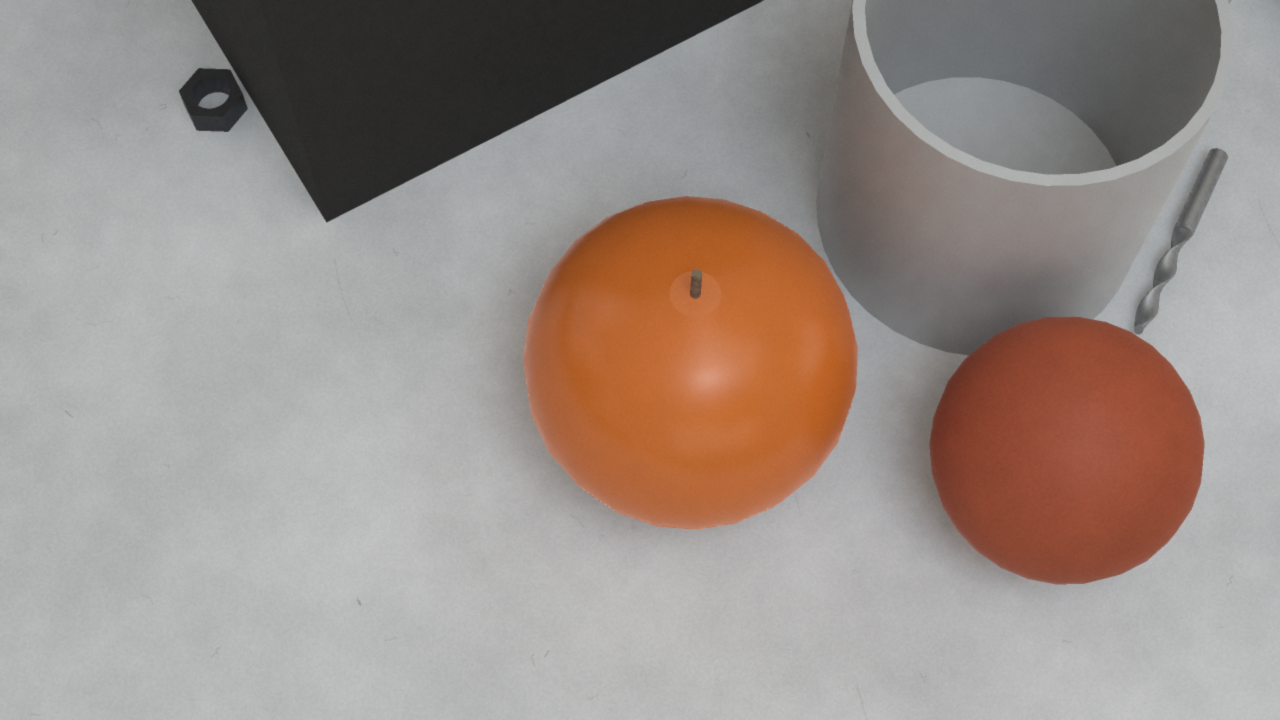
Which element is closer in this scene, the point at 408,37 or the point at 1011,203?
the point at 1011,203

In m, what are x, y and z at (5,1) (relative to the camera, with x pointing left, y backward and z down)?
(0.190, -0.563, -0.107)

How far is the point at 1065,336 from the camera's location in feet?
1.485

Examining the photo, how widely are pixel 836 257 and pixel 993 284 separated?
0.056 meters

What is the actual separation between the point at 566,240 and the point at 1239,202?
19.2 cm

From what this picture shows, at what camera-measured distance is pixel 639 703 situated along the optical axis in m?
0.477

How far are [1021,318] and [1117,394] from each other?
5.9 cm

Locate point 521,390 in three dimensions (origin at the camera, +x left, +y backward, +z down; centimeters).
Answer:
(3.2, -51.2, 0.8)

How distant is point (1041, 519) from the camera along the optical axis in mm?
443

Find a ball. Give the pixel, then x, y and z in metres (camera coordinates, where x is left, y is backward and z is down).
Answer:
(1067, 450), at (-0.099, -0.438, 0.021)

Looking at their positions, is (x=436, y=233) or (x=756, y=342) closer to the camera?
(x=756, y=342)

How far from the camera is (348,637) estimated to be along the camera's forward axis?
484 mm

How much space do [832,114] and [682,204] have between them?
0.059 meters

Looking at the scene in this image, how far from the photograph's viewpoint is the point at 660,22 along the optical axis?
0.543m

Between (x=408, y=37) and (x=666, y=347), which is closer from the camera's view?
(x=666, y=347)

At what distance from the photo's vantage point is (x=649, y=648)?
0.483 meters

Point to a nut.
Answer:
(207, 86)

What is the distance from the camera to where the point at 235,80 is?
54.3cm

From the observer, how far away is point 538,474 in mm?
502
